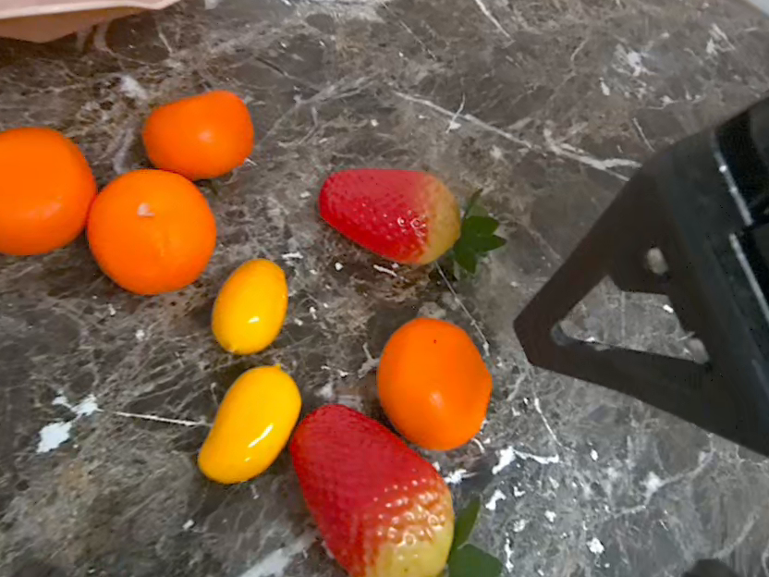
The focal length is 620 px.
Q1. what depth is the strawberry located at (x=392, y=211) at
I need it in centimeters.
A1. Its depth is about 25.2 centimeters.

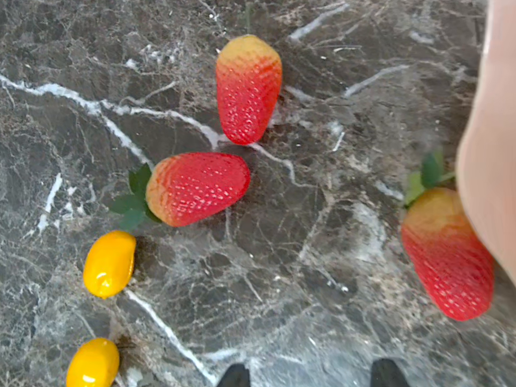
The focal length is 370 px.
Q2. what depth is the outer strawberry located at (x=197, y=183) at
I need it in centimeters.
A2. Its depth is about 20.7 centimeters.

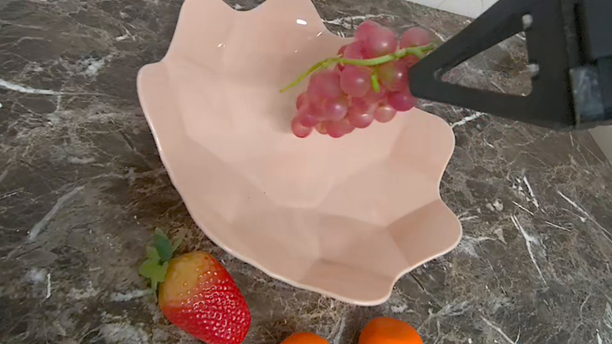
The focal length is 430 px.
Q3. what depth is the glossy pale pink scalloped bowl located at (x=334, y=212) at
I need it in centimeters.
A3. Its depth is about 34.4 centimeters.

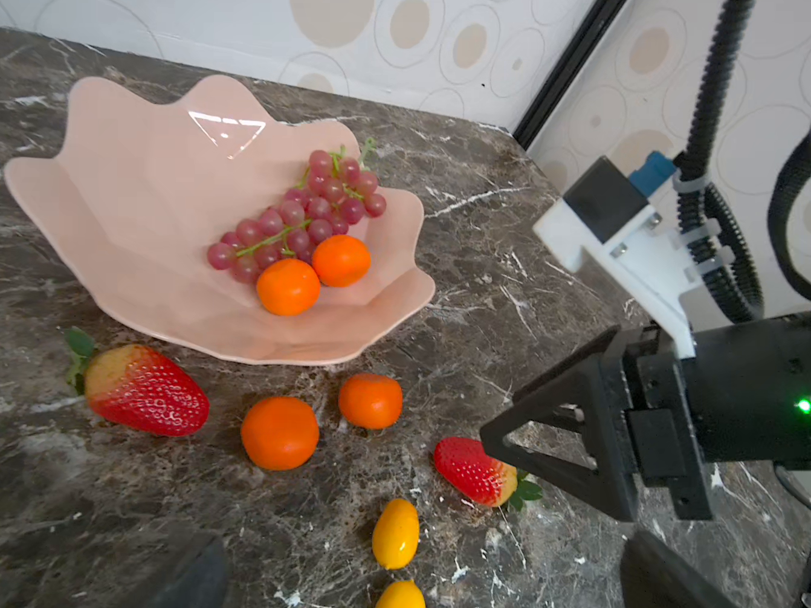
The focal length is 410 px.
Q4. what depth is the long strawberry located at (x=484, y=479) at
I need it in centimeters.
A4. Its depth is about 27.0 centimeters.

